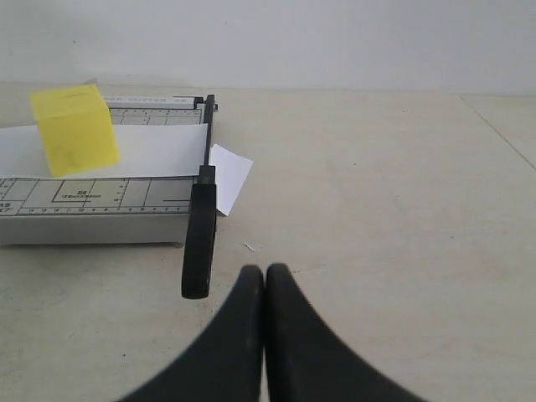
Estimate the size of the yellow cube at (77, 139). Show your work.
Real span ≈ 8.1 cm
Edge pixels: (66, 87), (84, 170)
Span in pixels = √((84 - 66)² + (170 - 87)²) = 85 px
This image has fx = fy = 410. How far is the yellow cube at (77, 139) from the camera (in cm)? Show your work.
Distance from the camera = focal length · real span / span in pixels = 410 · 8.1 / 85 = 39.1 cm
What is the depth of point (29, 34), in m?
0.611
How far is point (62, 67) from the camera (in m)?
0.642
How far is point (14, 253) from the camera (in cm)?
36.0
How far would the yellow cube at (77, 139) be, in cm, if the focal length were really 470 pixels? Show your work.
Distance from the camera = focal length · real span / span in pixels = 470 · 8.1 / 85 = 44.8 cm
